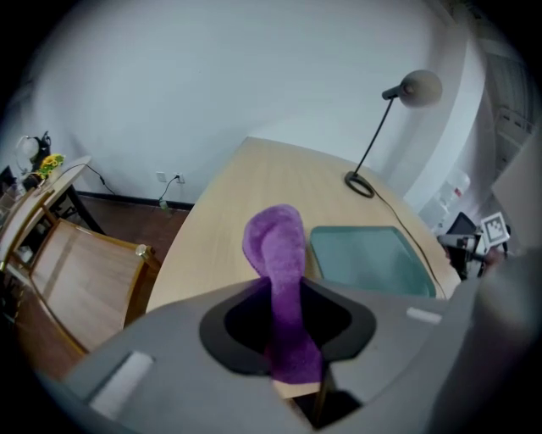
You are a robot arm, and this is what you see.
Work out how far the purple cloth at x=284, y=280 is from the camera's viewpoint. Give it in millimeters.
100 mm
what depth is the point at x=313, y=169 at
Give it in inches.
20.1 in
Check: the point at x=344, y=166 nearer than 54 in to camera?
Yes
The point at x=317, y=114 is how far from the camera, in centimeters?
63.9 cm
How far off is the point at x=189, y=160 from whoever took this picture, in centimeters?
80.4 cm
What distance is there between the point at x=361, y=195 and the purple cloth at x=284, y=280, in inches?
19.5 in
